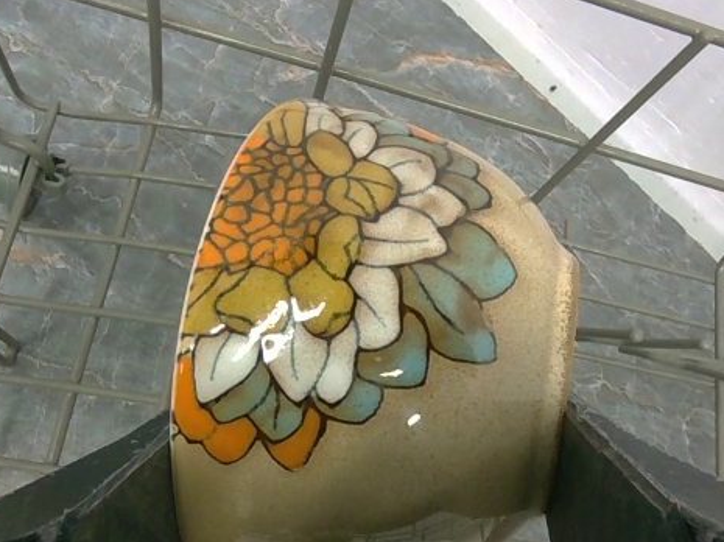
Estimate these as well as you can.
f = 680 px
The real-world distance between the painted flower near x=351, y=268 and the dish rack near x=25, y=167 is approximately 217 millimetres.
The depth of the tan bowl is 104 millimetres.
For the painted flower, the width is 50 millimetres.
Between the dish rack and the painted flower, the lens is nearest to the painted flower.
